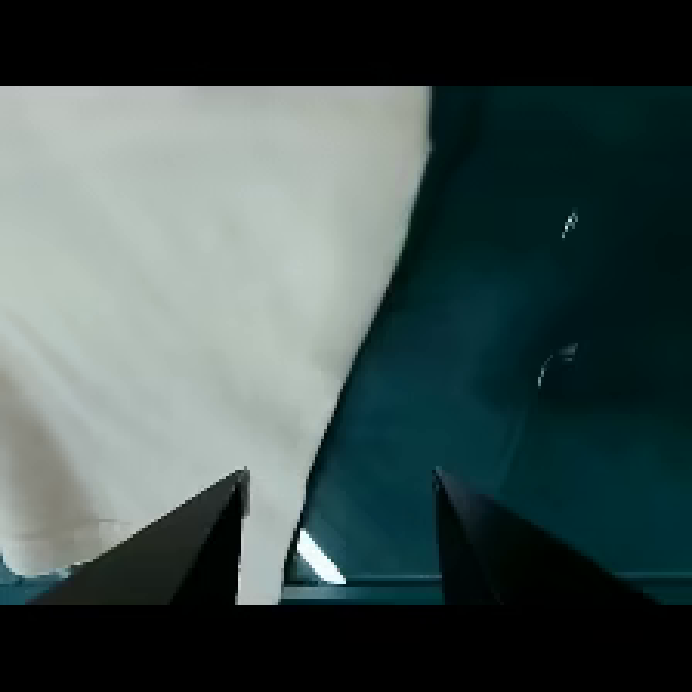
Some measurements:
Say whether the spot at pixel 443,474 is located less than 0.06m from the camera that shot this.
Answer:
no
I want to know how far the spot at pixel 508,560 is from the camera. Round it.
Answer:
roughly 12cm
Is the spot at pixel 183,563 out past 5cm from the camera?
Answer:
yes
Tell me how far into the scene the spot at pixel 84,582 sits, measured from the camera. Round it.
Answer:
roughly 11cm
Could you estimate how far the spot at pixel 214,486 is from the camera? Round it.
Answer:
roughly 16cm
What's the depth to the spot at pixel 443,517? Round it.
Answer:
roughly 15cm
